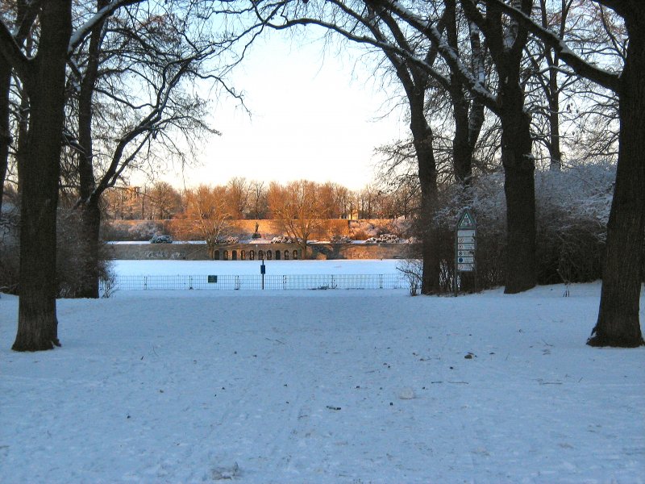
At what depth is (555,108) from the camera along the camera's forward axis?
23297 millimetres

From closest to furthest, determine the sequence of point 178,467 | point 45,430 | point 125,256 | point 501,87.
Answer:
1. point 178,467
2. point 45,430
3. point 501,87
4. point 125,256

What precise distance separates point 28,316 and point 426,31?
9.98 metres

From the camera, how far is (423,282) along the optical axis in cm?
2008

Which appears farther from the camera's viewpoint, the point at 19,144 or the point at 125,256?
the point at 125,256

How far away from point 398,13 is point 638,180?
21.6ft

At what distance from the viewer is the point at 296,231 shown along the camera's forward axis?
253ft

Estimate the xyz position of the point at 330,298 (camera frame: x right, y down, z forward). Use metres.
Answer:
(0.23, 1.70, 16.55)

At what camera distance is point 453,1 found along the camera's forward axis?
13.1 meters

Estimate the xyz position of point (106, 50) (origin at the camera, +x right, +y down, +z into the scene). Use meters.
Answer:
(-6.60, -5.86, 16.92)

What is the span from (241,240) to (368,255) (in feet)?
68.5

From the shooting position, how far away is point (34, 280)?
819 centimetres

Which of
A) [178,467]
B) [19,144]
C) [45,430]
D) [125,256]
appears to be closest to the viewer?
[178,467]

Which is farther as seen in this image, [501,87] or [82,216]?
[82,216]

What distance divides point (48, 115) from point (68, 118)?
34.3 feet

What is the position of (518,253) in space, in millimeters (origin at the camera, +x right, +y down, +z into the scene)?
(5198, 310, 14633)

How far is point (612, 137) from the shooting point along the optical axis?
77.2ft

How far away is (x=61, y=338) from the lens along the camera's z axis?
9.35 metres

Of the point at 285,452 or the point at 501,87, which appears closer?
the point at 285,452

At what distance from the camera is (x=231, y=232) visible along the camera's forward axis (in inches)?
3059

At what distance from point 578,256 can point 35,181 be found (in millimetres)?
14054

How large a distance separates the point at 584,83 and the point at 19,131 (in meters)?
21.4

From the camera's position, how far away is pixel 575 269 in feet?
53.1
